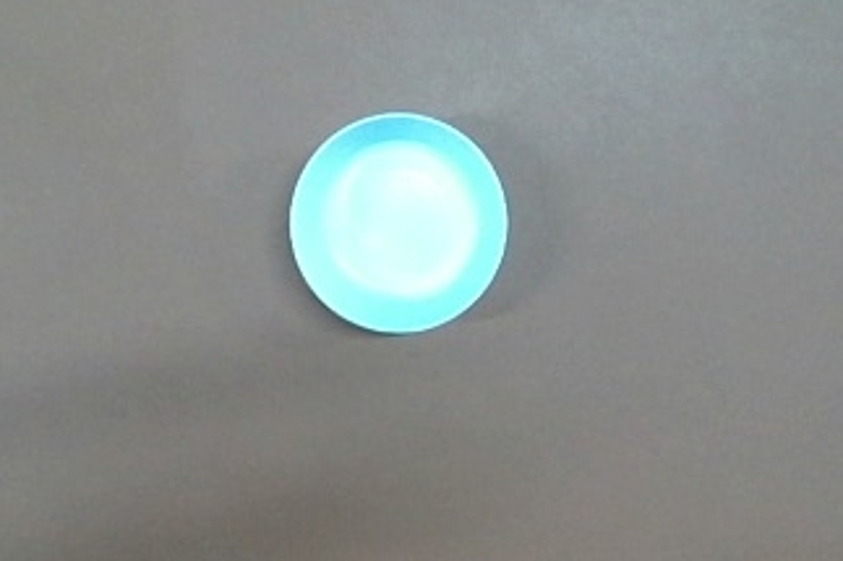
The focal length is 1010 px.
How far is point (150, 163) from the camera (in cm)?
59.5
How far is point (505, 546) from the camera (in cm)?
63.8
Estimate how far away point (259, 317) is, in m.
0.61
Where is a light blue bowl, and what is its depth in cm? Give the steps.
Location: (400, 210)
Edge pixels: (399, 113), (399, 332)
Size in the image = 332 - 113 = 219 px
True size ≈ 12.2 cm
Depth = focal length * true size / size in the image = 1010 * 12.2 / 219 = 56.3 cm
